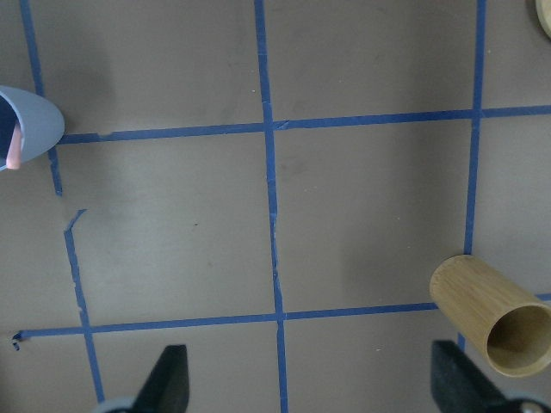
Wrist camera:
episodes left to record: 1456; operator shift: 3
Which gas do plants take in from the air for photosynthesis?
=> Carbon dioxide
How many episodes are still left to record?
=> There are 1456 episodes left to record.
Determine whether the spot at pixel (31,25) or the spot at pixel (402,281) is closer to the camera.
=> spot at pixel (31,25)
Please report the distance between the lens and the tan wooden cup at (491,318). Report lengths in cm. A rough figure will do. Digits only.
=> 38
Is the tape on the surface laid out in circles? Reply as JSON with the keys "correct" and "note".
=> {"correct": false, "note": "The tape is laid out in mostly straight lines that form a grid."}
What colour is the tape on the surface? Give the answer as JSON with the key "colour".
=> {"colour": "blue"}
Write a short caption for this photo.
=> Cups lie on a grey surface marked with a grid of tape, with dark gripper tips at the bottom edge.
